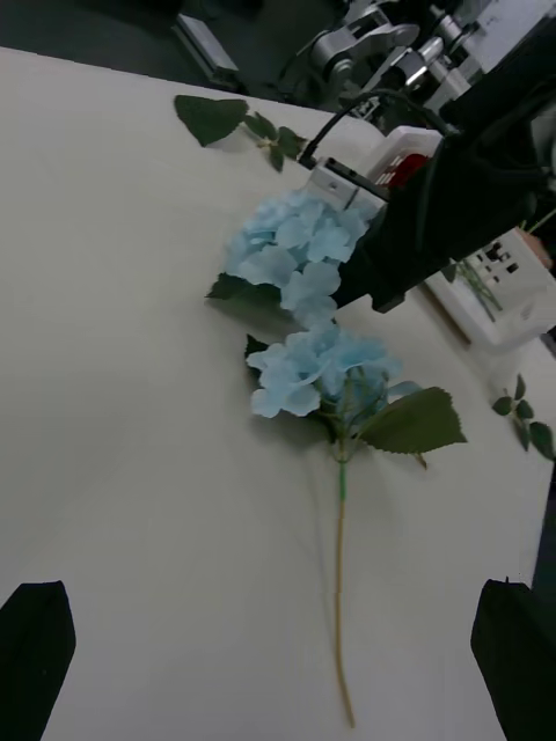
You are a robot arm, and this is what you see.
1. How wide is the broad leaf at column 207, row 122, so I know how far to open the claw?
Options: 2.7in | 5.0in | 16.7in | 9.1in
2.7in
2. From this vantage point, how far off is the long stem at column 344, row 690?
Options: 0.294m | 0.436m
0.294m
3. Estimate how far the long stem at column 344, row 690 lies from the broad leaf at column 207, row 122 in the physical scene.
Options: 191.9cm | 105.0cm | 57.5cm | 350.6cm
57.5cm
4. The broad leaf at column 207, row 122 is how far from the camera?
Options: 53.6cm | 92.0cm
53.6cm
